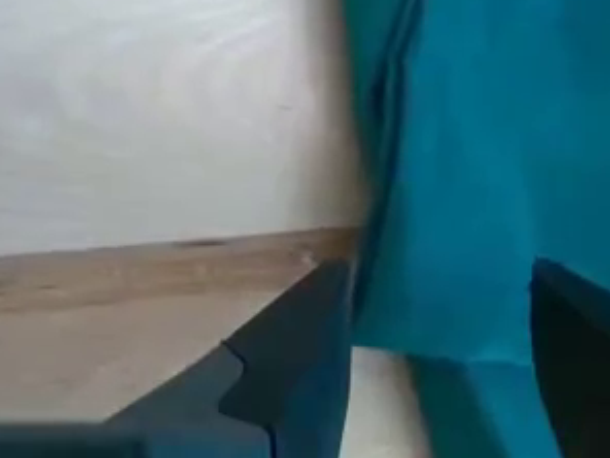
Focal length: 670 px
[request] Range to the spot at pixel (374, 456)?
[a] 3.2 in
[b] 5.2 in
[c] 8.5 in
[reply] [b]
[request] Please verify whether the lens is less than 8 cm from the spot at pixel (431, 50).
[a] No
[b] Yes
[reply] [a]
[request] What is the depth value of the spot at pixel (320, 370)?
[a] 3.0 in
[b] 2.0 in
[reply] [a]
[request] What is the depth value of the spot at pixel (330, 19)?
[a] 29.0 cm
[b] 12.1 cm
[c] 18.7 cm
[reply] [b]
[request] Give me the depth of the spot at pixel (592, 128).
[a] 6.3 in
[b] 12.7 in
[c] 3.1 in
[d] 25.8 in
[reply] [a]
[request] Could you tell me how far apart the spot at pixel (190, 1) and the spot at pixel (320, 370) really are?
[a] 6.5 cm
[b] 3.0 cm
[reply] [a]
